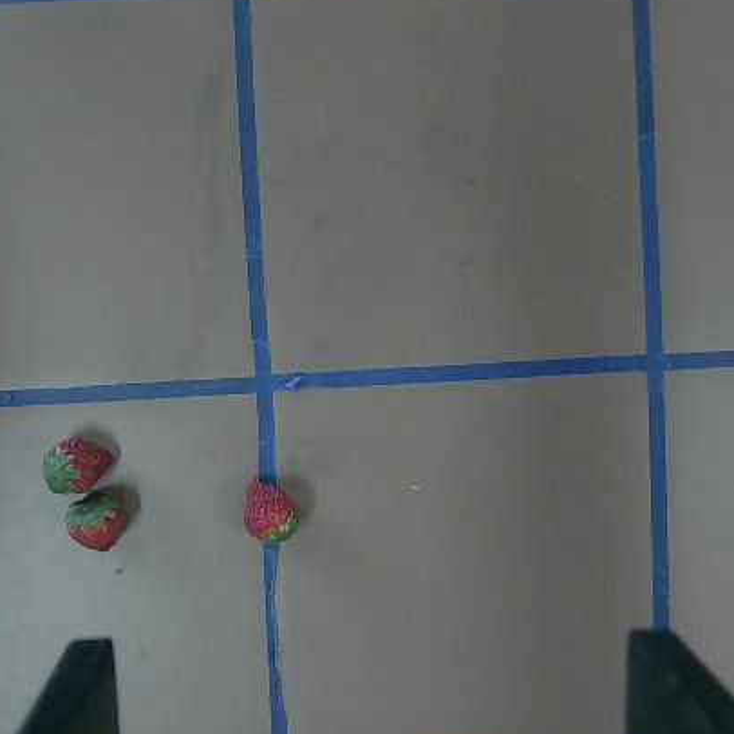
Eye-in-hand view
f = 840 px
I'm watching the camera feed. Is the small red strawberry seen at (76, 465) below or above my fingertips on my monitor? Above.
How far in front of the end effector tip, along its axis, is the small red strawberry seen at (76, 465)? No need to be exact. 12 inches.
